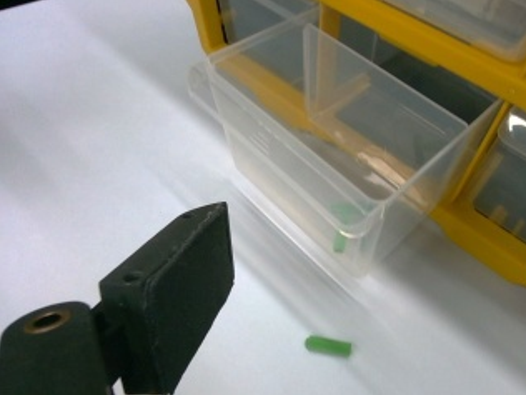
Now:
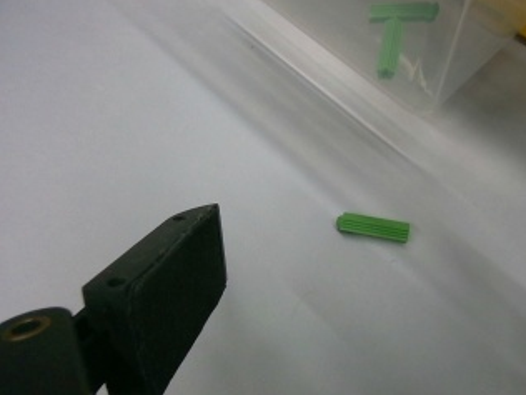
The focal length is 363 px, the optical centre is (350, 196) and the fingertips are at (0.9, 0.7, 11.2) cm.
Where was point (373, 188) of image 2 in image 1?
[329, 317]
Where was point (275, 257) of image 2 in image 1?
[263, 365]
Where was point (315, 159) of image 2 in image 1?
[292, 296]
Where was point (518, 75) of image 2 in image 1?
[426, 241]
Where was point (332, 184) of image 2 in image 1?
[302, 314]
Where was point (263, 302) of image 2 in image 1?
out of view
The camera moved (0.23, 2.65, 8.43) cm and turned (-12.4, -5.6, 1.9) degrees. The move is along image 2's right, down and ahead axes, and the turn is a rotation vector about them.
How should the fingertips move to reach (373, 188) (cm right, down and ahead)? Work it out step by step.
Match in image 1: (329, 317)
Lens distortion: small
Without the rotation = (329, 317) rotated by (12.4, 5.6, -1.9) degrees = (367, 234)
Parallax in y = 234 − 188 = 46 px
Pixels from centre = 234 − 196 = 38 px
Depth = (focal length × move down − pixels from centre × move ahead) / parallax = (363 × 2.65 − 38 × 8.43) / 46 = (961.95 − 320.34) / 46 = 641.61 / 46 = 13.9 cm
Right of the camera = (x − centre x) × depth / focal length = (373 − 350) × 13.9 / 363 = 0.9 cm
Down from the camera = (y − centre y) × depth / focal length = (188 − 196) × 13.9 / 363 = -0.3 cm
Offset = (right, down, depth) − fingertips = (0.9, -0.3, 13.9) − (0.9, 0.7, 11.2) = (0.0, -1.0, 2.7) cm
Between the fingers? no
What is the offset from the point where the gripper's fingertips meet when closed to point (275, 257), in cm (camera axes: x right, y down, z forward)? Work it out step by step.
Match in image 1: (263, 365)
Lens distortion: small
Without the rotation = (263, 365) rotated by (12.4, 5.6, -1.9) degrees = (309, 277)
Parallax in x = 309 − 275 = 34 px
Pixels from centre = 309 − 350 = -41 px
Depth = (focal length × move right − pixels from centre × move ahead) / parallax = (363 × 0.23 − (-41) × 8.43) / 34 = (83.49 − (-345.63)) / 34 = 429.12 / 34 = 12.6 cm
Right of the camera = (x − centre x) × depth / focal length = (275 − 350) × 12.6 / 363 = -2.6 cm
Down from the camera = (y − centre y) × depth / focal length = (257 − 196) × 12.6 / 363 = 2.1 cm
Offset = (right, down, depth) − fingertips = (-2.6, 2.1, 12.6) − (0.9, 0.7, 11.2) = (-3.5, 1.4, 1.4) cm
Between the fingers? no
